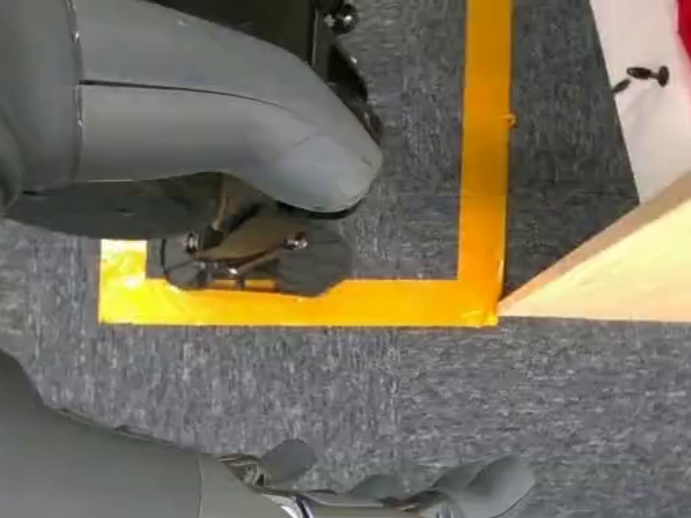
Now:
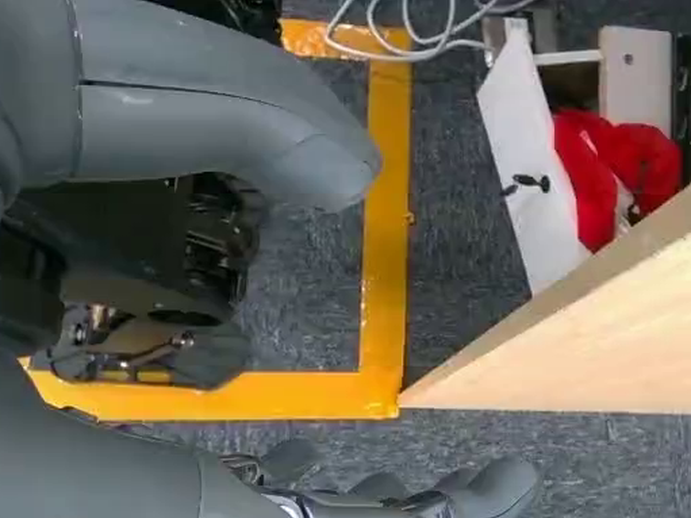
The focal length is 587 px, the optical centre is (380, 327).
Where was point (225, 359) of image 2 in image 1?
[326, 267]
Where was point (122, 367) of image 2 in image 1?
[231, 274]
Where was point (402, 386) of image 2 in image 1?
[501, 294]
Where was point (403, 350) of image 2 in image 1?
[503, 258]
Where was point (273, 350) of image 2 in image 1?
[373, 258]
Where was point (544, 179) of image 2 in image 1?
[662, 70]
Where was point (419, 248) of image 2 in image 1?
[521, 152]
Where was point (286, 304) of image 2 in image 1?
[384, 212]
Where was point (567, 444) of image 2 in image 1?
[672, 354]
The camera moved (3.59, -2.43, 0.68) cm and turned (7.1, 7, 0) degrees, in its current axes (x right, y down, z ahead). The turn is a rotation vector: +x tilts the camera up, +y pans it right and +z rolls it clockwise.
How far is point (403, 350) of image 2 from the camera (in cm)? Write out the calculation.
In image 1: (503, 258)
Lens distortion: small
Without the rotation = (503, 258) rotated by (-7.1, -7, 0) degrees = (429, 332)
Shift in x = 429 - 403 = 26 px
Pixels from centre = 429 - 380 = 49 px
Depth = (focal length * move right - pixels from centre * move ahead) / shift = (587 * 3.59 - 49 * 0.68) / 26 = (2107.33 - 33.32) / 26 = 2074.01 / 26 = 79.8 cm
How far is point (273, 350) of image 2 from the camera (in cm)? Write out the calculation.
In image 1: (373, 258)
Lens distortion: small
Without the rotation = (373, 258) rotated by (-7.1, -7, 0) degrees = (301, 331)
Shift in x = 301 - 273 = 28 px
Pixels from centre = 301 - 380 = -79 px
Depth = (focal length * move right - pixels from centre * move ahead) / shift = (587 * 3.59 - (-79) * 0.68) / 28 = (2107.33 - (-53.72)) / 28 = 2161.05 / 28 = 77.2 cm
